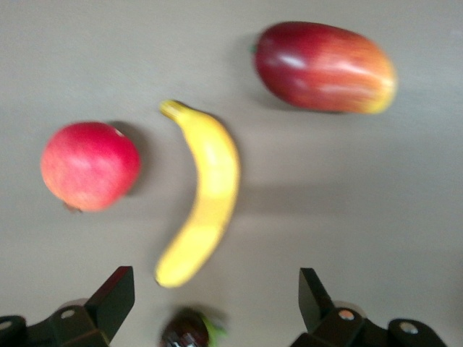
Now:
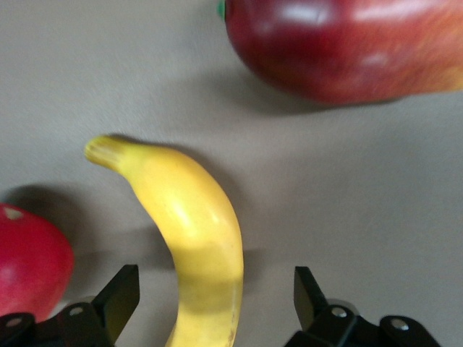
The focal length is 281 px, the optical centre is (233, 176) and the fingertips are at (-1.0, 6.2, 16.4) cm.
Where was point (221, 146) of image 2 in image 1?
[237, 120]
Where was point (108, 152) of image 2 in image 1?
[174, 110]
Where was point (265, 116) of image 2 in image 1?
[265, 107]
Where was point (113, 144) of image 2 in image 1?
[177, 106]
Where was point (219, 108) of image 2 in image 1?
[239, 98]
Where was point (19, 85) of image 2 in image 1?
[128, 61]
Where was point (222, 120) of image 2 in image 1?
[240, 105]
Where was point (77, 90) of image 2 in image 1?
[160, 71]
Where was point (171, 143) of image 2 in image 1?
[209, 112]
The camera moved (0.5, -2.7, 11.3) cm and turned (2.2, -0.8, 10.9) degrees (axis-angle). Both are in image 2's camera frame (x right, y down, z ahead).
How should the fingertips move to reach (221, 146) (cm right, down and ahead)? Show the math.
Match in image 1: (237, 120)
Lens distortion: small
Without the rotation = (237, 120) rotated by (-2.2, 0.8, -10.9) degrees = (231, 131)
Shift in y = 131 − 146 = -15 px
Pixels from centre = 131 − 176 = -45 px
Depth = (focal length × move down − pixels from centre × move ahead) ÷ shift = (281 × (-2.7) − (-45) × 11.3) ÷ (-15) = (-758.7 − (-508.5)) ÷ (-15) = -250.2 ÷ (-15) = 16.7 cm
Right of the camera = (x − centre x) × depth ÷ focal length = (221 − 233) × 16.7 ÷ 281 = -0.7 cm
Down from the camera = (y − centre y) × depth ÷ focal length = (146 − 176) × 16.7 ÷ 281 = -1.8 cm
From the fingertips = (right, down, depth) − fingertips = (-0.7, -1.8, 16.7) − (-1.0, 6.2, 16.4) = (0.3, -8.0, 0.3) cm
Between the fingers? no
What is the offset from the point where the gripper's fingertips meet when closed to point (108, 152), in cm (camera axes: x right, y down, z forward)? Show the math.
Match in image 1: (174, 110)
Lens distortion: small
Without the rotation = (174, 110) rotated by (-2.2, 0.8, -10.9) degrees = (168, 133)
Shift in x = 168 − 108 = 60 px
Pixels from centre = 168 − 233 = -65 px
Depth = (focal length × move right − pixels from centre × move ahead) ÷ shift = (281 × 0.5 − (-65) × 11.3) ÷ 60 = (140.5 − (-734.5)) ÷ 60 = 875 ÷ 60 = 14.6 cm
Right of the camera = (x − centre x) × depth ÷ focal length = (108 − 233) × 14.6 ÷ 281 = -6.5 cm
Down from the camera = (y − centre y) × depth ÷ focal length = (152 − 176) × 14.6 ÷ 281 = -1.2 cm
From the fingertips = (right, down, depth) − fingertips = (-6.5, -1.2, 14.6) − (-1.0, 6.2, 16.4) = (-5.5, -7.4, -1.8) cm
Between the fingers? no
